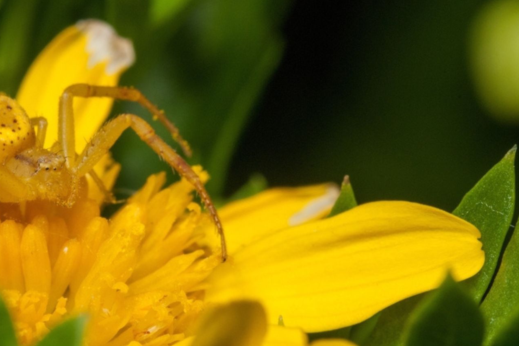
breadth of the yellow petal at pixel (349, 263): 0.5 centimetres
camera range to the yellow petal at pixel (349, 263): 6.0 centimetres
